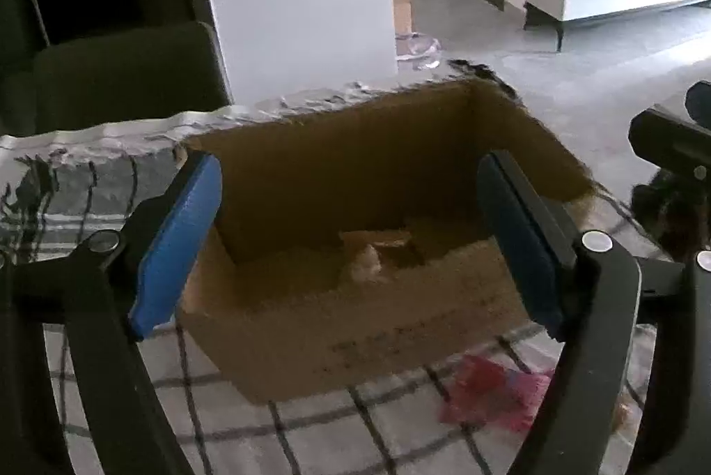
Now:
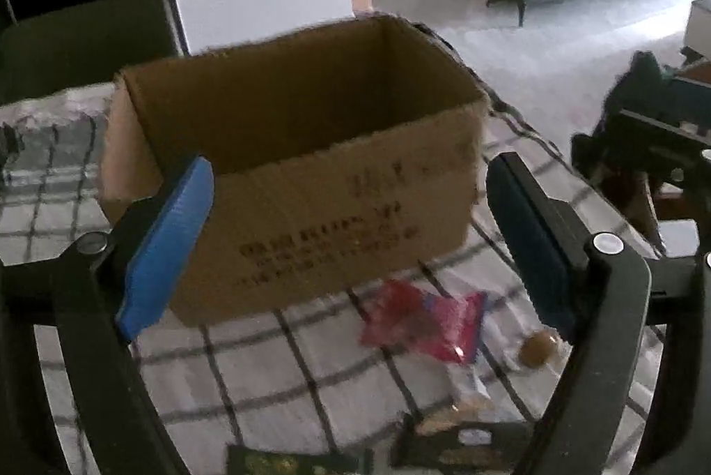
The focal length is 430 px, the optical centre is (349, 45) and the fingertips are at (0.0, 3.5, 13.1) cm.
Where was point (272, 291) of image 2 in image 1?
[350, 372]
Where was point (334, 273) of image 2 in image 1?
[417, 354]
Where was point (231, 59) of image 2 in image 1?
[307, 129]
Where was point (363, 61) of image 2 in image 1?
[446, 129]
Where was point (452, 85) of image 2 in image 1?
[548, 160]
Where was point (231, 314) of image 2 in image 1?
[302, 392]
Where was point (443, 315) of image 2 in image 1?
[526, 392]
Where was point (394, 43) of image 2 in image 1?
[482, 111]
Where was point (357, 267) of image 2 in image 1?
[440, 347]
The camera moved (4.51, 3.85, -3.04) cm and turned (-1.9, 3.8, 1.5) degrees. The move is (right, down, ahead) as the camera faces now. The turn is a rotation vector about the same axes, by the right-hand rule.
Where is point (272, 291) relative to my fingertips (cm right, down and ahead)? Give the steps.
Same point in image 1: (350, 372)
Lens distortion: too large to triangulate
Estimated depth ≈ 25.7 cm
Right of the camera ≈ -5.3 cm
Down from the camera ≈ 16.9 cm
From the fingertips = (right, down, depth) - fingertips = (-5.3, 16.9, 25.7) - (0.0, 3.5, 13.1) = (-5.3, 13.4, 12.6) cm
Between the fingers? no
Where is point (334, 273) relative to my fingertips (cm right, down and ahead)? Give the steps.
Same point in image 1: (417, 354)
Lens distortion: too large to triangulate
Estimated depth ≈ 26.7 cm
Right of the camera ≈ -1.0 cm
Down from the camera ≈ 15.7 cm
From the fingertips = (right, down, depth) - fingertips = (-1.0, 15.7, 26.7) - (0.0, 3.5, 13.1) = (-1.0, 12.2, 13.6) cm
Between the fingers? no
